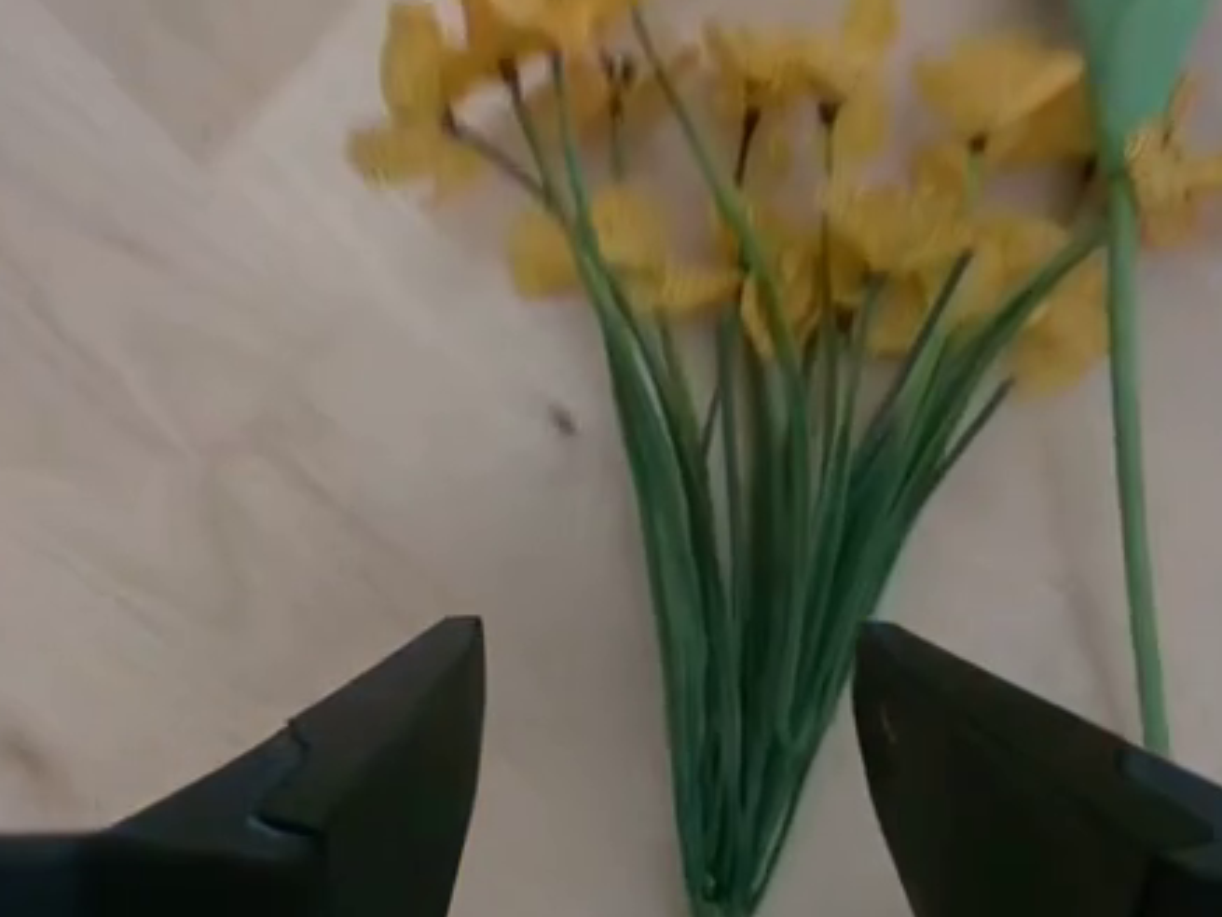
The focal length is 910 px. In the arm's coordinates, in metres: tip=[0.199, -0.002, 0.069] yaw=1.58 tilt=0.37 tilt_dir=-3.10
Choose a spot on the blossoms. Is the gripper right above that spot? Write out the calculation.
Blossoms: at (873, 230)
Where the gripper would land: (649, 592)
Error right in the image: about 0.040 m
Error up in the image: about 0.067 m
Image right, in the arm's axes = (cos(yaw), sin(yaw)) = (cos(1.58), sin(1.58)) = (-0.009, 1.000)
Image up, in the arm's axes = (-sin(yaw), cos(yaw)) = (-1.000, -0.009)
Move = error right * image right + error up * image up = 0.040 * (-0.009, 1.000) + 0.067 * (-1.000, -0.009) = (-0.067, 0.039) m
New position = tip + move = (0.199, -0.002) + (-0.067, 0.039) = (0.132, 0.037) m
Distance to move = sqrt((-0.067)^2 + 0.039^2) = 0.078 m
Lined up (within 0.02 m)? 0.078 >= 0.02, so no
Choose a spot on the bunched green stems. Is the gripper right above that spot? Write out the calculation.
Bunched green stems: at (770, 661)
Where the gripper would land: (649, 592)
Error right in the image: about 0.023 m
Error up in the image: about -0.013 m
Image right, in the arm's axes = (cos(yaw), sin(yaw)) = (cos(1.58), sin(1.58)) = (-0.009, 1.000)
Image up, in the arm's axes = (-sin(yaw), cos(yaw)) = (-1.000, -0.009)
Move = error right * image right + error up * image up = 0.023 * (-0.009, 1.000) + (-0.013) * (-1.000, -0.009) = (0.013, 0.023) m
New position = tip + move = (0.199, -0.002) + (0.013, 0.023) = (0.212, 0.021) m
Distance to move = sqrt(0.013^2 + 0.023^2) = 0.026 m
Lined up (within 0.02 m)? 0.026 >= 0.02, so no
